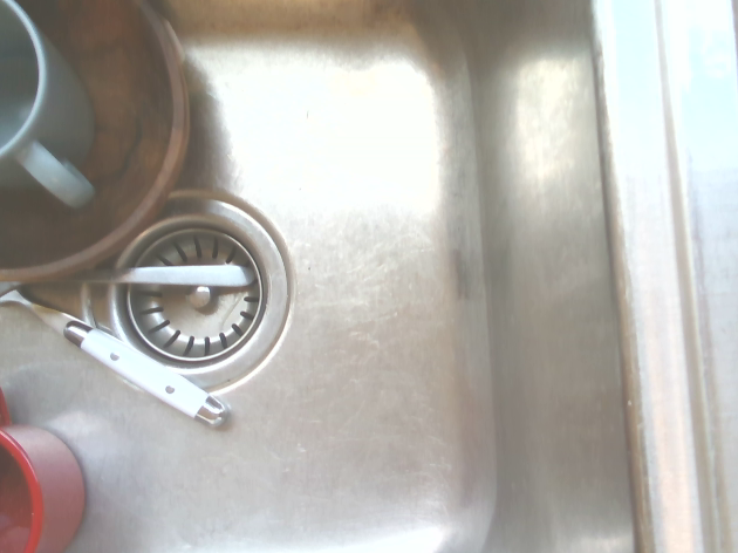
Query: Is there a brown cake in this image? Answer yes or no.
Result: No
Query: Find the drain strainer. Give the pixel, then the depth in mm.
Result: (198, 304), 411 millimetres
